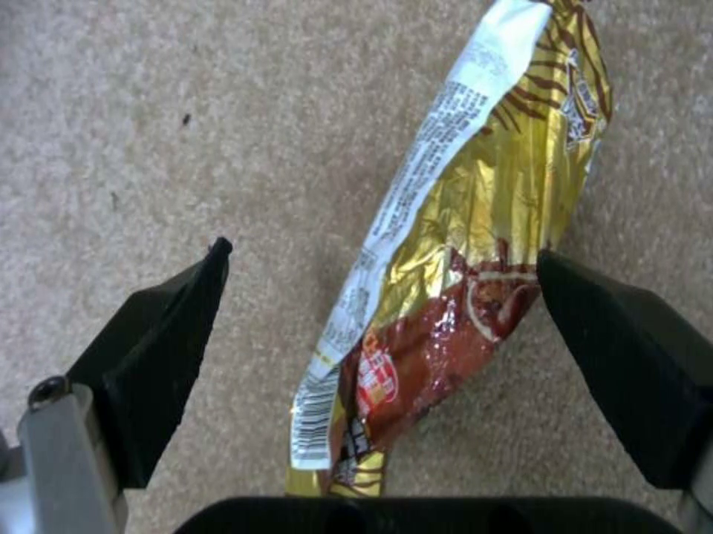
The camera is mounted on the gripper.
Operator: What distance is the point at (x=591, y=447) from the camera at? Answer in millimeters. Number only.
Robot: 142
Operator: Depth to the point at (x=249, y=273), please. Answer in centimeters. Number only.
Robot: 17.9
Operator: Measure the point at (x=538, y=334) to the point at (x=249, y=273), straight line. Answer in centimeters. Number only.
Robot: 13.4
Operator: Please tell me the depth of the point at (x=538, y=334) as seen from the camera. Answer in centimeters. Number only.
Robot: 15.0
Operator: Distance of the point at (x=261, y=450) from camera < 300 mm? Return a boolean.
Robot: True
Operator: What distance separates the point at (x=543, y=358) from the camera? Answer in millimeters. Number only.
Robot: 149
